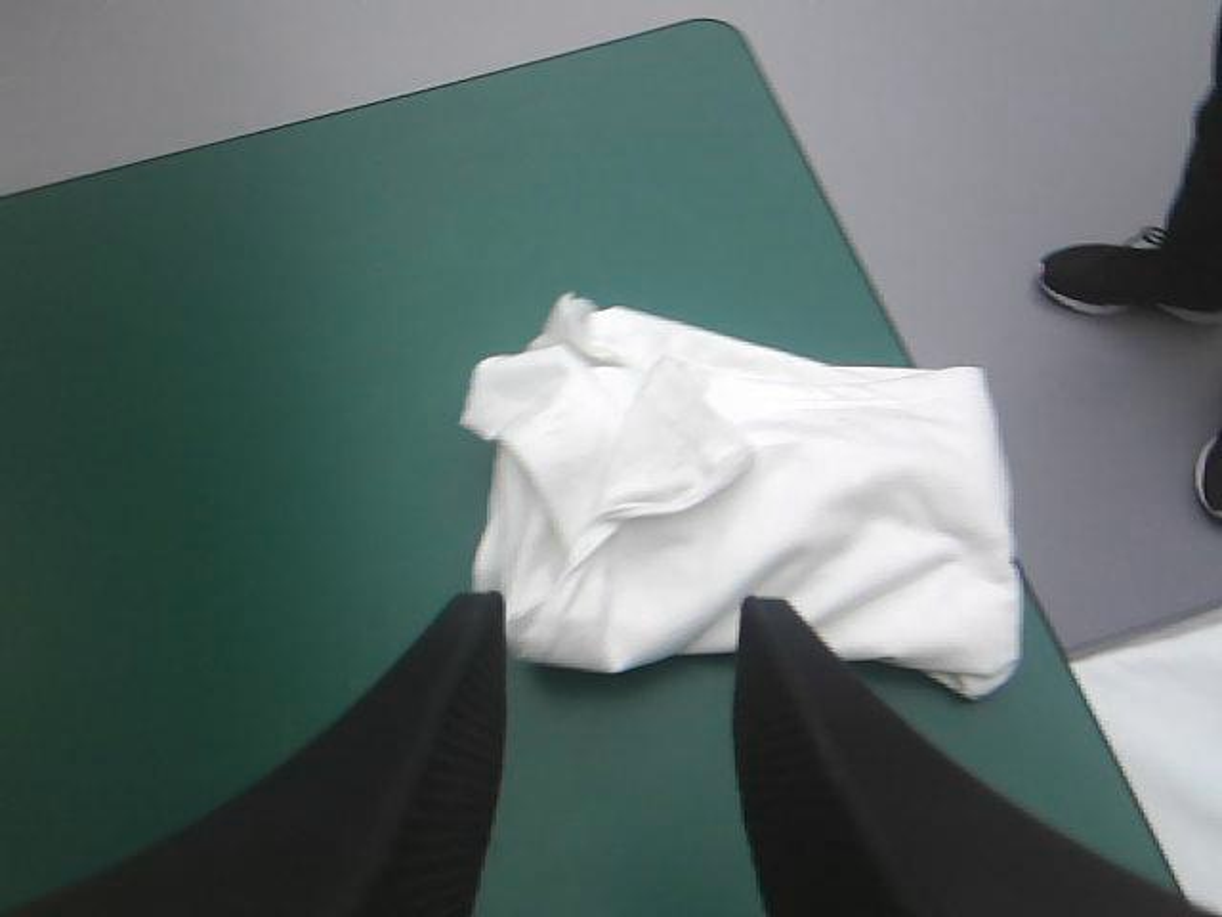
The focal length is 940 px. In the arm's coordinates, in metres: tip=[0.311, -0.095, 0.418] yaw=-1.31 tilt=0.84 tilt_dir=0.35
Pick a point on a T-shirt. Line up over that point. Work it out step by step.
T-shirt: at (764, 518)
Going straight down, the gripper lands at: (675, 834)
Gap right in the image ≈ 0.046 m
Gap up in the image ≈ 0.139 m
Image right, in the arm's axes = (cos(yaw), sin(yaw)) = (cos(-1.31), sin(-1.31)) = (0.258, -0.966)
Image up, in the arm's axes = (-sin(yaw), cos(yaw)) = (0.966, 0.258)
Move = gap right · image right + gap up · image up = 0.046 · (0.258, -0.966) + 0.139 · (0.966, 0.258) = (0.146, -0.009) m
New position = tip + move = (0.311, -0.095) + (0.146, -0.009) = (0.457, -0.104) m
Distance to move = √(0.146² + (-0.009)²) = 0.146 m
Already lined up (within 0.02 m)? 0.146 ≥ 0.02, so no
